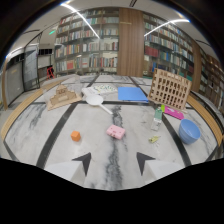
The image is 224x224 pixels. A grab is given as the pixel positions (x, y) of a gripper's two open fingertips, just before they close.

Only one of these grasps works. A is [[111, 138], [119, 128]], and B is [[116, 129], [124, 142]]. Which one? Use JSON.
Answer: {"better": "A", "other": "finger_hits_object"}

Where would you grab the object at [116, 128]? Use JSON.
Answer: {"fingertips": [[117, 142], [126, 131]]}

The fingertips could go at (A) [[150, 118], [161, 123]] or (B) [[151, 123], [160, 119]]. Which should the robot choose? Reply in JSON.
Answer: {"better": "A", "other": "too_narrow"}

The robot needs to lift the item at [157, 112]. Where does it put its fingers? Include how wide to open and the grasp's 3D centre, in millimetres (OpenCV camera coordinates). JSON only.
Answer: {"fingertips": [[151, 117], [161, 121]], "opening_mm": 60, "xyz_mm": [231, 36, 412]}

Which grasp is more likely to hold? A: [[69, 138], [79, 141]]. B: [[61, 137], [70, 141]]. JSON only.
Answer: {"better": "A", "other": "slips"}

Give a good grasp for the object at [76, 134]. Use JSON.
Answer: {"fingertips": [[69, 134], [83, 141]]}

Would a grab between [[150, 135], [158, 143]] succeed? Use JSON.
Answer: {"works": true}

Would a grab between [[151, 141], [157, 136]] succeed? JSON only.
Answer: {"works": false, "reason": "too_narrow"}

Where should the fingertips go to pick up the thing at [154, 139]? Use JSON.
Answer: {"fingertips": [[150, 135], [158, 142]]}

